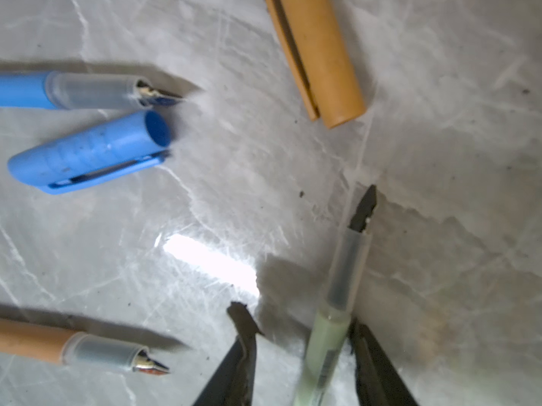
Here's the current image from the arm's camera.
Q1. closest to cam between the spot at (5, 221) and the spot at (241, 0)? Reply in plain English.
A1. The spot at (241, 0) is closest.

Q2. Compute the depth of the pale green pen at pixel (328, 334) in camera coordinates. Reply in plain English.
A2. The camera is 8.9 cm from the pale green pen at pixel (328, 334).

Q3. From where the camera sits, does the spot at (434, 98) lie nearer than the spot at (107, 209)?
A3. yes

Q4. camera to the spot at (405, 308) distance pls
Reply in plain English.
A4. Close to 8.9 cm.

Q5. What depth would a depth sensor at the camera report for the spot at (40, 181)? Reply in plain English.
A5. Roughly 10.3 cm from the viewpoint.

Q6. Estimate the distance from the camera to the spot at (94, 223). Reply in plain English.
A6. The depth is 11.4 cm.

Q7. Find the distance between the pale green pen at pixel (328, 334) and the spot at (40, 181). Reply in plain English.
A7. About 11.4 cm apart.

